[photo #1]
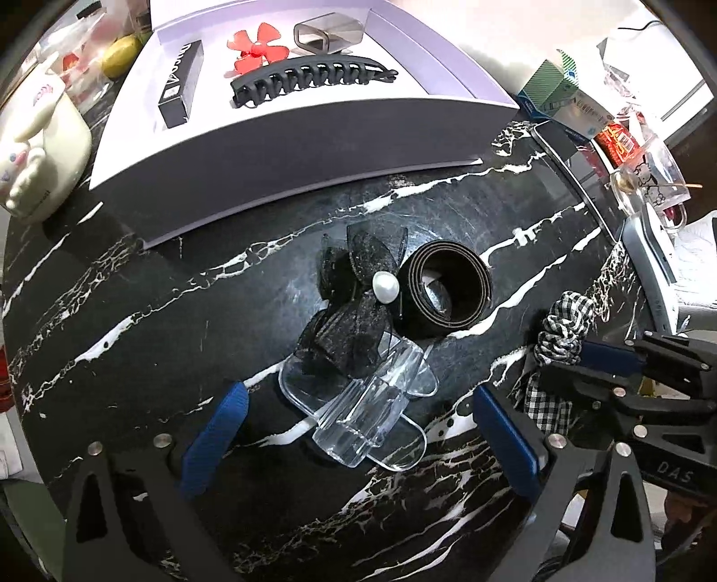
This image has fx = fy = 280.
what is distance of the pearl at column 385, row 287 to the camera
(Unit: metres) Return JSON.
{"value_m": 0.094}
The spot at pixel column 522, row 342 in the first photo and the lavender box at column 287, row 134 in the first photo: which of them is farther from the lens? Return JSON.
{"value": "spot at pixel column 522, row 342 in the first photo"}
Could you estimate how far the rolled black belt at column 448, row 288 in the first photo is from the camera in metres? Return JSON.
{"value_m": 0.139}
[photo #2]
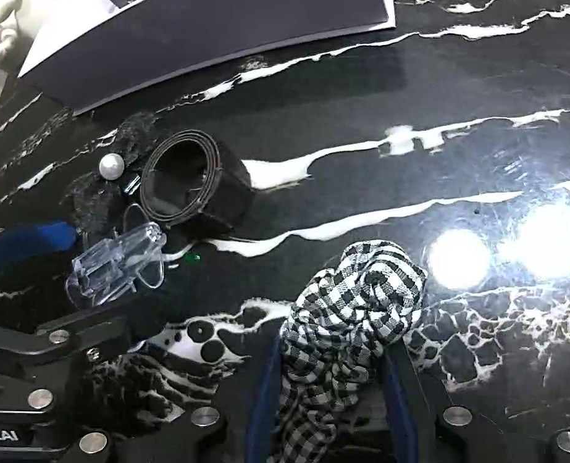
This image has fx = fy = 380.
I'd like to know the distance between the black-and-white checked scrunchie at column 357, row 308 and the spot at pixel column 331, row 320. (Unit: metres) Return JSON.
{"value_m": 0.008}
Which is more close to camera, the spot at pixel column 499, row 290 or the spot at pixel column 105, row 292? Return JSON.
{"value": "spot at pixel column 499, row 290"}
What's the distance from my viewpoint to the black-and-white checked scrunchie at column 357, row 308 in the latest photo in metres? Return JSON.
{"value_m": 0.103}
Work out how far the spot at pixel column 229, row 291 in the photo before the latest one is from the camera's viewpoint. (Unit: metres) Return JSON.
{"value_m": 0.122}
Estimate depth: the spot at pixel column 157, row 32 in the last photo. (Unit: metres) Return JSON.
{"value_m": 0.166}
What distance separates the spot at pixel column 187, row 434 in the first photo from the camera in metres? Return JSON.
{"value_m": 0.068}
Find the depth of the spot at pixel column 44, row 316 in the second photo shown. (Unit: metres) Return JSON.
{"value_m": 0.211}
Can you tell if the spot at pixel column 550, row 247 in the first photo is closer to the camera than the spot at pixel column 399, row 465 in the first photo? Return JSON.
{"value": false}
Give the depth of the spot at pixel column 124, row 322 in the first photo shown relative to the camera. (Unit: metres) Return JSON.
{"value_m": 0.108}
